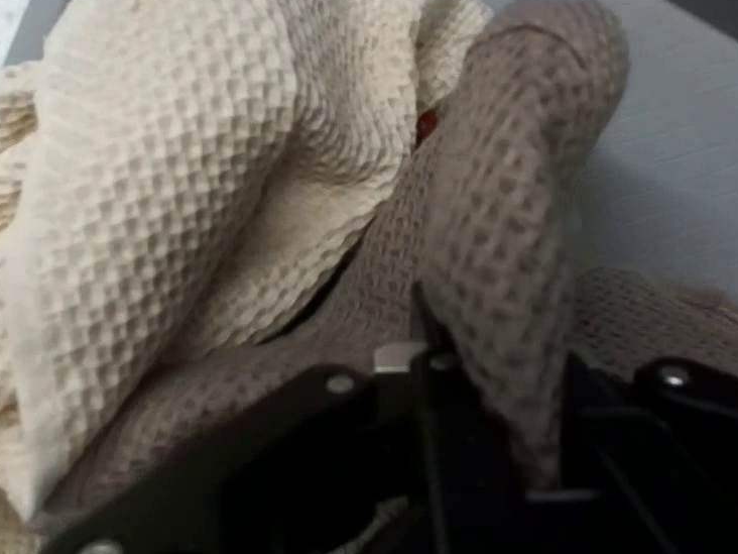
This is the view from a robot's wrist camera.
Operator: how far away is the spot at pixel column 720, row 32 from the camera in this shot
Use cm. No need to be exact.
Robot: around 22 centimeters
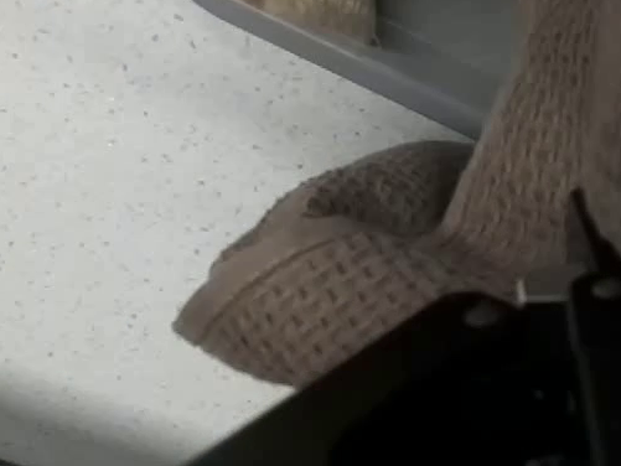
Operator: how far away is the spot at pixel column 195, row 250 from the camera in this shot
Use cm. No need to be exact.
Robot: around 41 centimeters
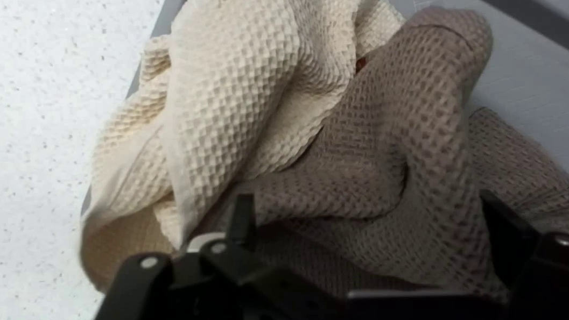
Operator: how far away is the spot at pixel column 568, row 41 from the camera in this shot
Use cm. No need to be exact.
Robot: around 23 centimeters
